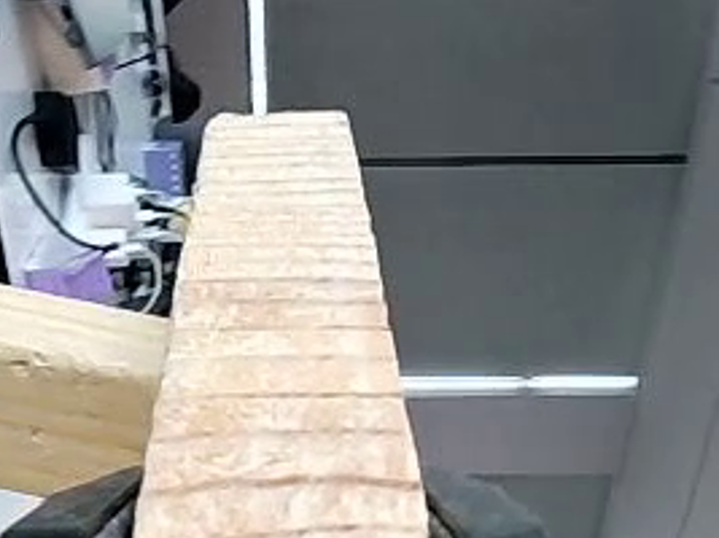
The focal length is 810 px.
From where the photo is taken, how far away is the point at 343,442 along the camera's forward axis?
85mm

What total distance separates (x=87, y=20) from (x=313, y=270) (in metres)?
0.772

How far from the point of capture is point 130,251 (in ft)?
3.051

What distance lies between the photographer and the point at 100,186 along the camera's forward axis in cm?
93.6

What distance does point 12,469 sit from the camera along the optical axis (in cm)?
12.3

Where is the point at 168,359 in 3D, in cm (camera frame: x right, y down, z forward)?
(-2.3, 1.1, 9.6)

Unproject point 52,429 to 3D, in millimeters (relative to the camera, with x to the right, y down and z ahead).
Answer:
(-47, 24, 119)

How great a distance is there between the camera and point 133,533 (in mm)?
70

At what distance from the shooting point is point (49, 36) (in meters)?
0.838

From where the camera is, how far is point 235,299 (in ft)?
0.358

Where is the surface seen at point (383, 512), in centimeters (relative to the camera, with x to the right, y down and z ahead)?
(0.3, 2.3, 7.6)

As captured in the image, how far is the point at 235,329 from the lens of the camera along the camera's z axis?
0.338 feet

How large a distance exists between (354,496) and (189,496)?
0.016 meters

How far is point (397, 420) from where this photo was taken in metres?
0.090
